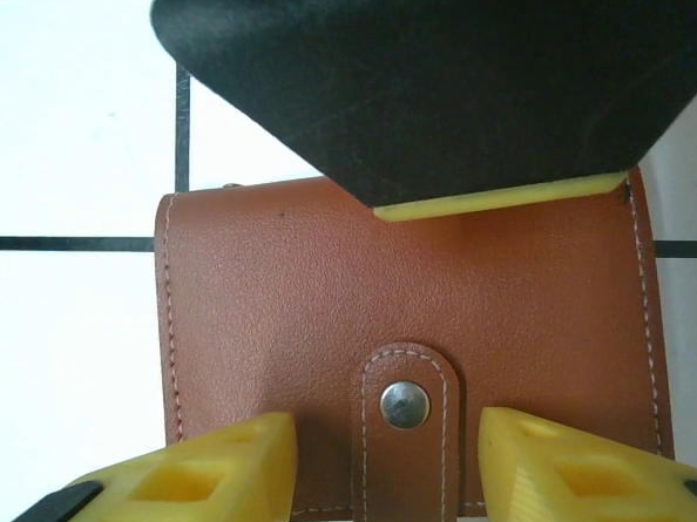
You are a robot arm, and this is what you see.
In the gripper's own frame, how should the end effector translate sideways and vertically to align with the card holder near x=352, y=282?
7 mm left; 27 mm up
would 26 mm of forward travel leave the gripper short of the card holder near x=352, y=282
no
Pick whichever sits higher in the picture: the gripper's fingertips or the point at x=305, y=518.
the gripper's fingertips
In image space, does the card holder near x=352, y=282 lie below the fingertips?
no
